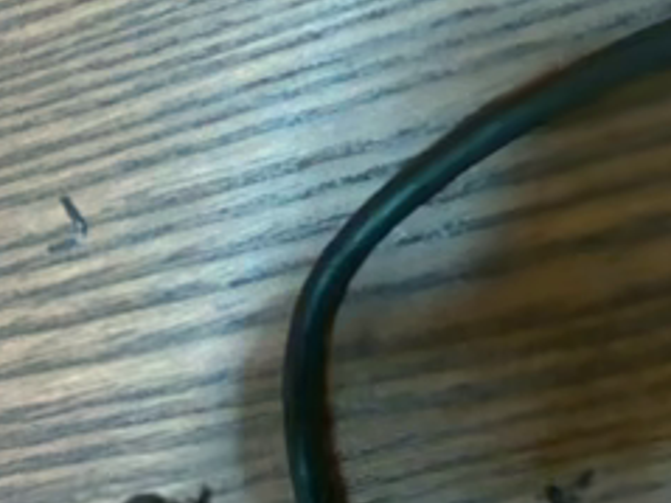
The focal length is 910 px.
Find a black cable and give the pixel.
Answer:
(299,358)

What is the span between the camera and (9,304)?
0.123 meters

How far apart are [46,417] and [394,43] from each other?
6.8 centimetres

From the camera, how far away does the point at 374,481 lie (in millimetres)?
115

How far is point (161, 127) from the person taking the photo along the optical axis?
115mm

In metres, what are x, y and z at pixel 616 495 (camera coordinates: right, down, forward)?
(0.034, 0.029, 0.109)

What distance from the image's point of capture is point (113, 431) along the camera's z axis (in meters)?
0.123

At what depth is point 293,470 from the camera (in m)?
0.116

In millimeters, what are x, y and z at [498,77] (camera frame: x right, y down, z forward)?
(19, -20, 105)

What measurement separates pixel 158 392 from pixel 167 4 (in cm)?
5.0

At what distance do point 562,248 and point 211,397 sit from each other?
48 millimetres

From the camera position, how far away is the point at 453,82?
0.349 feet

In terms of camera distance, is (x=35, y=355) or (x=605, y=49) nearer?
(x=605, y=49)

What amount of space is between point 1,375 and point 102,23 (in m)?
0.049

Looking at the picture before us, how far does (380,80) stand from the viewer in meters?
0.108

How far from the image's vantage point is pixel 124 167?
0.383 ft
